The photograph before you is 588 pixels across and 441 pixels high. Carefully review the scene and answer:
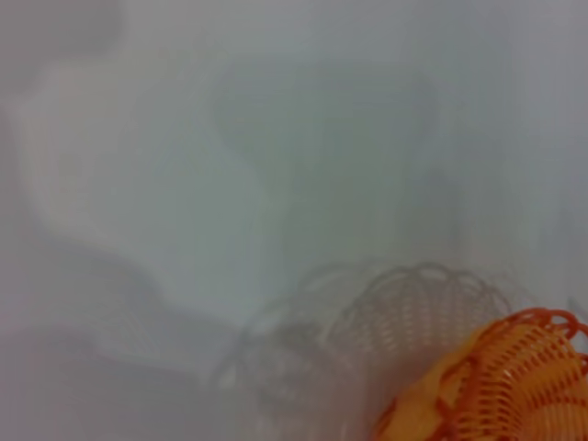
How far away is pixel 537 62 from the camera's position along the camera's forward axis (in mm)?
327

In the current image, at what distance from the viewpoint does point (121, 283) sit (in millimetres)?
174

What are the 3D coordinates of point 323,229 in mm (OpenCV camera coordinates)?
(15, 3, 226)

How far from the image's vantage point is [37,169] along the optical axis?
159 millimetres

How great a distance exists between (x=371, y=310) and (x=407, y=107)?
9.4 centimetres

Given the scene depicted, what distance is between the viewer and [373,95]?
0.798ft

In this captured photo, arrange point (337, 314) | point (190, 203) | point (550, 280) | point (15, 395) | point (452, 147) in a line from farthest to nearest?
point (550, 280)
point (452, 147)
point (337, 314)
point (190, 203)
point (15, 395)

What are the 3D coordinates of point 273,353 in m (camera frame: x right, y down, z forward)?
(-0.005, 0.049, 0.211)

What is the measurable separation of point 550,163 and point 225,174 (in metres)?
0.229

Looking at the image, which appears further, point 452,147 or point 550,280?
point 550,280

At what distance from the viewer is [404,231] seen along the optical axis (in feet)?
0.844

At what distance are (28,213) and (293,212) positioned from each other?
95 millimetres

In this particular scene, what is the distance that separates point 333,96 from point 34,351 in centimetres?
14.4

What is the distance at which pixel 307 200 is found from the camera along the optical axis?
22.1 centimetres

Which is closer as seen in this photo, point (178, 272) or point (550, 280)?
point (178, 272)

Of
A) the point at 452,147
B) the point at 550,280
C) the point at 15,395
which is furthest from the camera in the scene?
the point at 550,280

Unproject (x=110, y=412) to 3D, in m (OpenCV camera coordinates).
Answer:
(-0.054, 0.058, 0.173)

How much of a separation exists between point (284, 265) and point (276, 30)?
0.088m

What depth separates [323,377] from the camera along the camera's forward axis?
226 mm

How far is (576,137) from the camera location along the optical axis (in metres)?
0.358

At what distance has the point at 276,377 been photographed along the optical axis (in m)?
0.211

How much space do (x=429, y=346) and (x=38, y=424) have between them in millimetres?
176

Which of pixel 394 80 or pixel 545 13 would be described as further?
pixel 545 13
